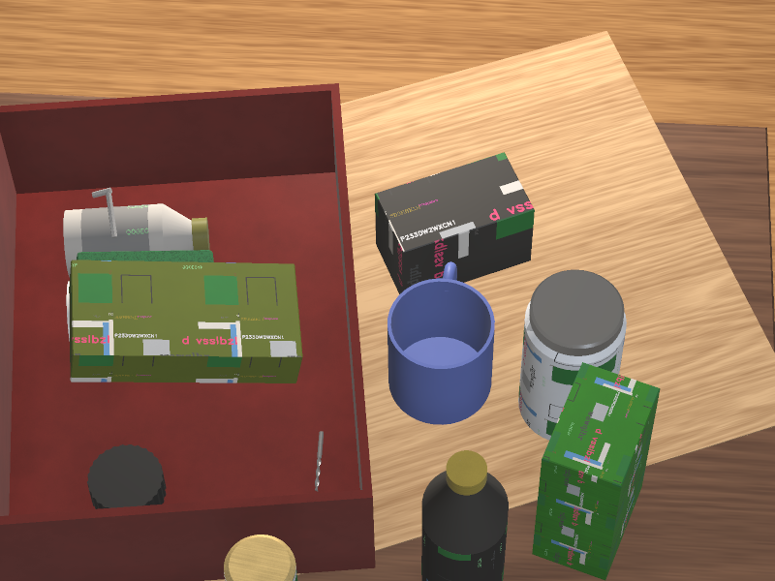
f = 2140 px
depth of the box at (594, 470)
No need to be exact.
=> 1.6m
Camera distance of the spot at pixel (292, 414)? No need to be exact.
=> 1.8m
Let me know the depth of the bottle at (464, 523). No need to be exact.
=> 1.6m
camera to the spot at pixel (237, 219) distance pls
No need to be exact.
=> 1.9m
How far away from the viewer does the spot at pixel (99, 171) sit? No need to be exact.
=> 1.9m
depth of the spot at pixel (11, 357)
No need to be exact.
=> 1.8m
Estimate depth: the spot at pixel (422, 365). No need to be exact.
=> 1.7m
